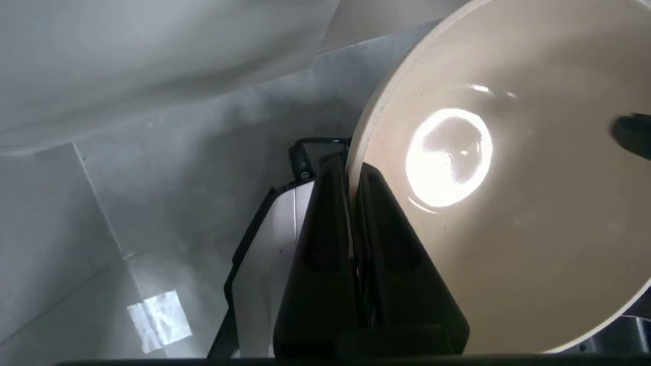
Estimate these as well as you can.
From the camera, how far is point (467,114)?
6.5 in
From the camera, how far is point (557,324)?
5.5 in
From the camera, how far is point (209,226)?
24.7 in
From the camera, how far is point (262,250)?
16.9 in
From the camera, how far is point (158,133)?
22.3 in
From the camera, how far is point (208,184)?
23.9 in
